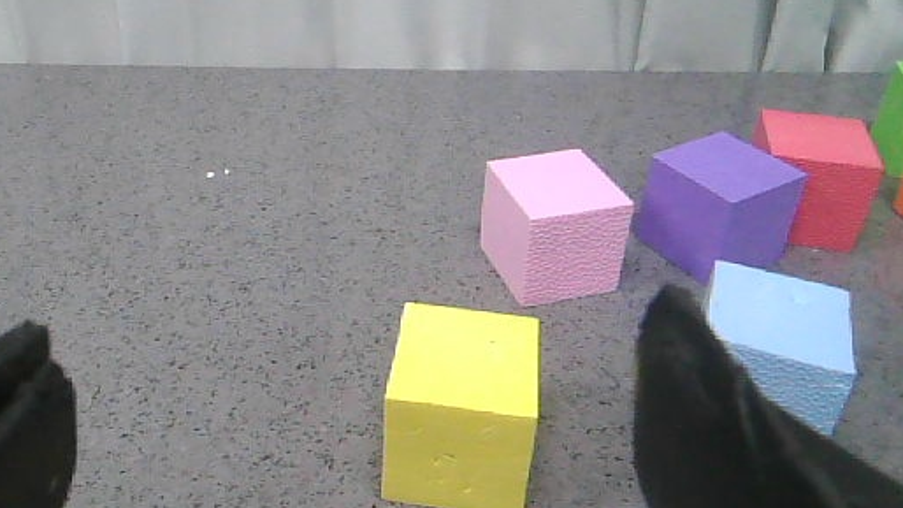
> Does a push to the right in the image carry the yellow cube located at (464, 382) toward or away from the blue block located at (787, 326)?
toward
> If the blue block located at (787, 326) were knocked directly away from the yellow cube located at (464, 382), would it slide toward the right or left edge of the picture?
right
